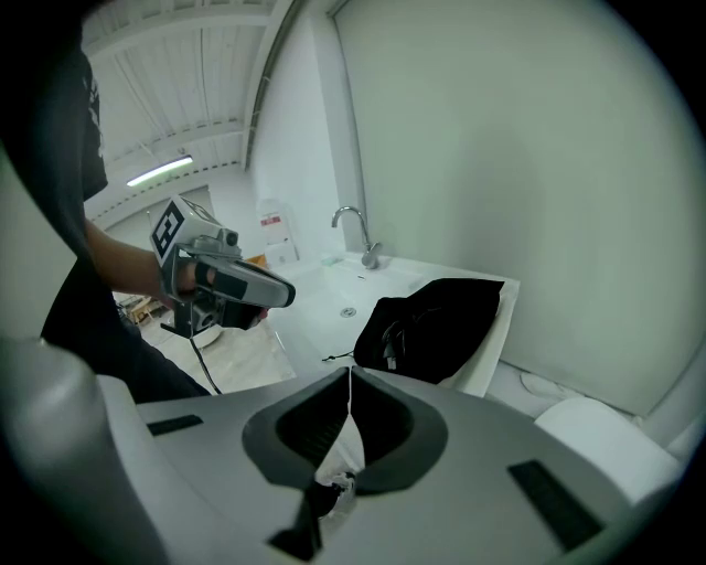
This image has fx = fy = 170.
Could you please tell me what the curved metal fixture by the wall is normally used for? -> Dispensing water
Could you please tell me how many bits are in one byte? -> Eight bits
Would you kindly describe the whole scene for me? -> This is a wide-angle view of a bright, mostly white room with a white sink, a chrome tap and a dark fabric item lying on the right side of the sink. On the left, a person in dark clothes is holding a grey handheld device with a black-and-white square marker on it. Part of a grey gripper fills the bottom of the picture.
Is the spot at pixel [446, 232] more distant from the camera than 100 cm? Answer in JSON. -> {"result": false}
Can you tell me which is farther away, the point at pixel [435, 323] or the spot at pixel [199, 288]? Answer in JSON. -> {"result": "point at pixel [435, 323]"}
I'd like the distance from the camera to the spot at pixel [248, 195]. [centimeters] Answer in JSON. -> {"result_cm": 308.9}
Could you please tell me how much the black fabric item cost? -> I'm sorry, but the photo can't show how much it cost.
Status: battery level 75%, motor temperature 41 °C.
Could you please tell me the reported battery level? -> The reported battery level is 75%.
